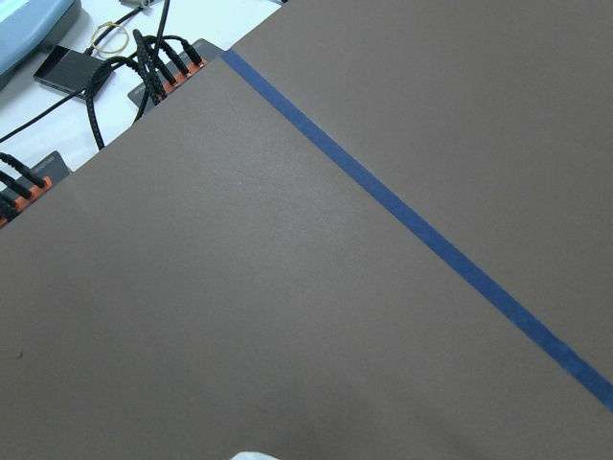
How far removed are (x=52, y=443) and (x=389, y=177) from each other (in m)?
0.236

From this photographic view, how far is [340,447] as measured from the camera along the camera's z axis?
0.215 metres

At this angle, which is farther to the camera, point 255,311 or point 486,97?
point 486,97

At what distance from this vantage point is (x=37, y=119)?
1.324ft

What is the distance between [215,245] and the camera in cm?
26.3

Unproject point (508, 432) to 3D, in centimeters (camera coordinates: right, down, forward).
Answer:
(9.4, 9.6, 20.8)

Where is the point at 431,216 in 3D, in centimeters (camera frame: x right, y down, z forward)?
(7.0, -0.7, 25.2)

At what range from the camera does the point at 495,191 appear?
0.252 metres

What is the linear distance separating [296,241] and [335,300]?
4.2 cm

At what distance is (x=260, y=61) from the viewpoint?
31.0 centimetres

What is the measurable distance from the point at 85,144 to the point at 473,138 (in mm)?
343

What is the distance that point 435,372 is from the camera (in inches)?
8.73

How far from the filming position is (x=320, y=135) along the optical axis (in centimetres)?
28.1

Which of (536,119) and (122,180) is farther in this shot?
(122,180)

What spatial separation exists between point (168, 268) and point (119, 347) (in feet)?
0.166

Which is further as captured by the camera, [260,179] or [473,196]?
[260,179]

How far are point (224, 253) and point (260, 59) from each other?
14.3 centimetres

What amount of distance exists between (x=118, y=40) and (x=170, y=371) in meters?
0.375

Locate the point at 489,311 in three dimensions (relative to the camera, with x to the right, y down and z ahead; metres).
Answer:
(0.094, 0.043, 0.229)

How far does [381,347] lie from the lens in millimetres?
230

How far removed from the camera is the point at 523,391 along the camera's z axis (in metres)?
0.213

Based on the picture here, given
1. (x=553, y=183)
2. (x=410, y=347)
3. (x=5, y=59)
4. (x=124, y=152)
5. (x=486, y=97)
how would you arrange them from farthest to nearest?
(x=5, y=59), (x=124, y=152), (x=486, y=97), (x=553, y=183), (x=410, y=347)

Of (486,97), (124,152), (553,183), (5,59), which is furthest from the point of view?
(5,59)
